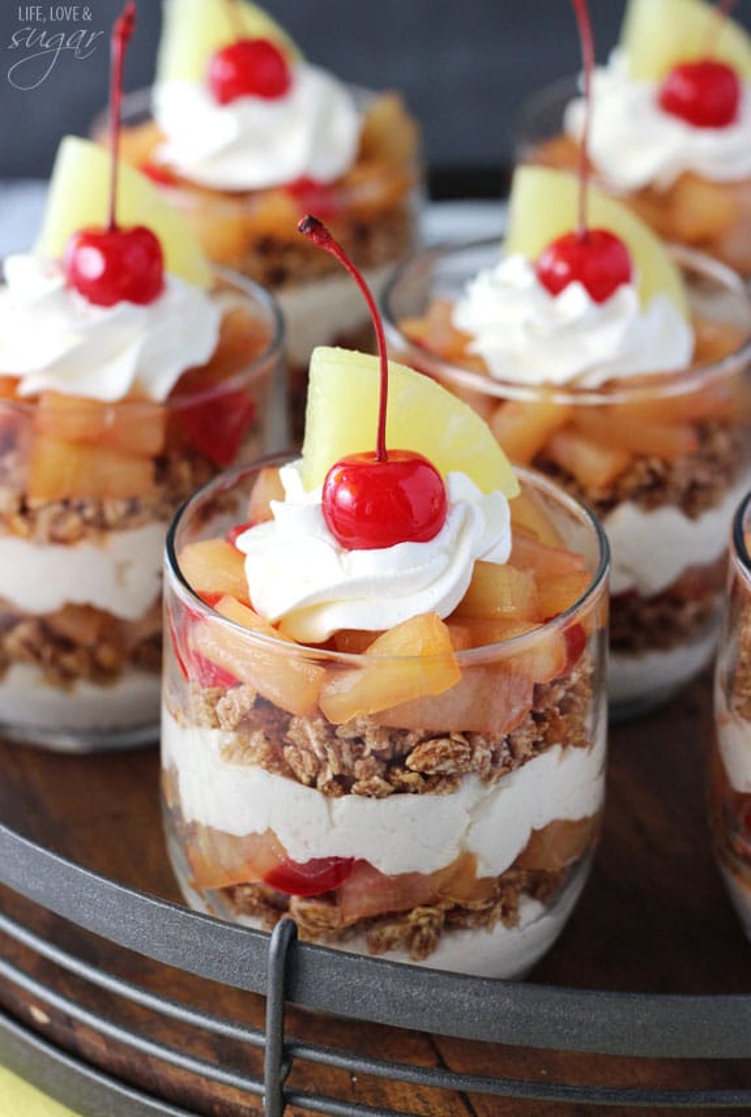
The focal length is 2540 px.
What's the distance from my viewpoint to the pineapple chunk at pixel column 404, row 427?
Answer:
The range from the camera to the pineapple chunk at pixel column 404, row 427 is 44.5 centimetres.
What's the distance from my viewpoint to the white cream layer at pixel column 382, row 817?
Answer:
The range from the camera to the white cream layer at pixel column 382, row 817 is 41.7 centimetres.
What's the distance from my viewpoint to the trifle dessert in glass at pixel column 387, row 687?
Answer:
The range from the camera to the trifle dessert in glass at pixel column 387, row 687 is 40.7 centimetres.
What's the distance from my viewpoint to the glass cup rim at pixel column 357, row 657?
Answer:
The range from the camera to the glass cup rim at pixel column 357, row 657 is 40.7 centimetres.
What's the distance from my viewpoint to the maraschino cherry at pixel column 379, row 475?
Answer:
The range from the camera to the maraschino cherry at pixel column 379, row 475 is 42.5 centimetres.
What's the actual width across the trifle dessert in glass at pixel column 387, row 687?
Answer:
The width of the trifle dessert in glass at pixel column 387, row 687 is 7.3 centimetres.
